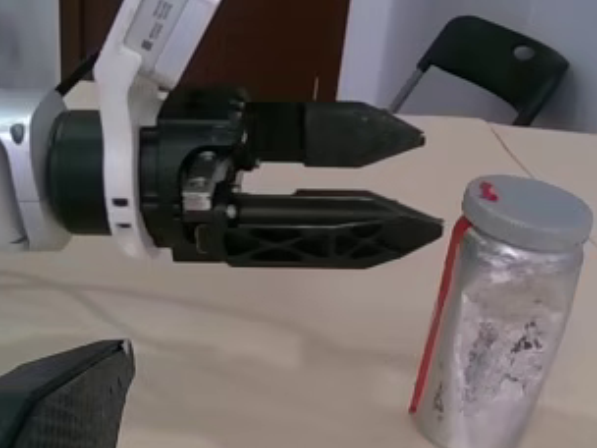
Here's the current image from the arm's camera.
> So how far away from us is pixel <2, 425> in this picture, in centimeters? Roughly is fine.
7 cm
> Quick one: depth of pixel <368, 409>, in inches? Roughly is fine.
13 in
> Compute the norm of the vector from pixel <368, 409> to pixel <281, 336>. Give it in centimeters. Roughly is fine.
6 cm
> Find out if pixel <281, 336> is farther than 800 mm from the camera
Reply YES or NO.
NO
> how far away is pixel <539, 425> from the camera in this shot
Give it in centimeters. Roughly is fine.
34 cm
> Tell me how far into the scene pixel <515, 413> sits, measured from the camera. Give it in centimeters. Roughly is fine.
31 cm
